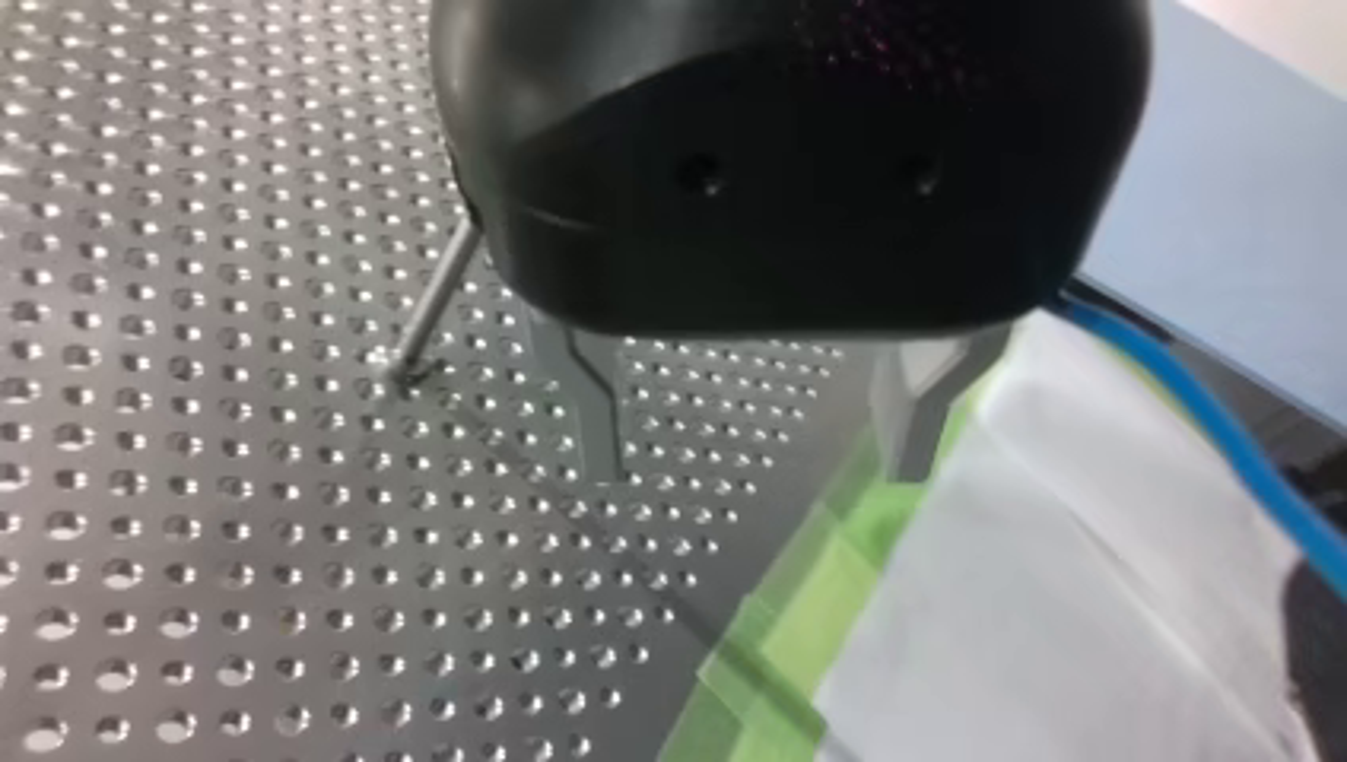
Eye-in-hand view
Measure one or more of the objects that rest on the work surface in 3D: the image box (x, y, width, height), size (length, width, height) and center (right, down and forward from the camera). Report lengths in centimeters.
metal rod: [391, 216, 92, 165], [0.9, 0.5, 7.2], [-8.2, -2.5, 32.6] cm

